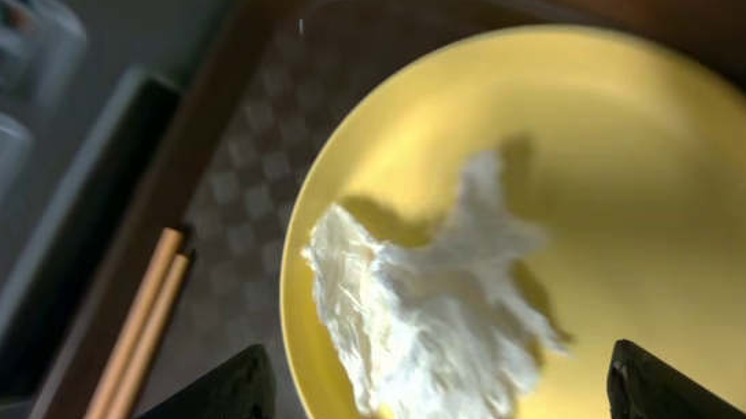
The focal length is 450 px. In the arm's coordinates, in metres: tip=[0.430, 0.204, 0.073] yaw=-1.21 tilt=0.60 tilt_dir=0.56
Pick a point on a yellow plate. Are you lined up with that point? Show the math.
Yellow plate: pixel (687, 264)
Going straight down, the gripper lands at: (457, 346)
Gap right in the image: about 0.082 m
Gap up in the image: about 0.029 m
Image right, in the arm's axes = (cos(yaw), sin(yaw)) = (cos(-1.21), sin(-1.21)) = (0.353, -0.936)
Image up, in the arm's axes = (-sin(yaw), cos(yaw)) = (0.936, 0.353)
Move = gap right * image right + gap up * image up = 0.082 * (0.353, -0.936) + 0.029 * (0.936, 0.353) = (0.056, -0.067) m
Goal = tip + move = (0.430, 0.204) + (0.056, -0.067) = (0.486, 0.137) m
Distance to move = sqrt(0.056^2 + (-0.067)^2) = 0.087 m
Lined up (within 0.02 m)? 0.087 >= 0.02, so no
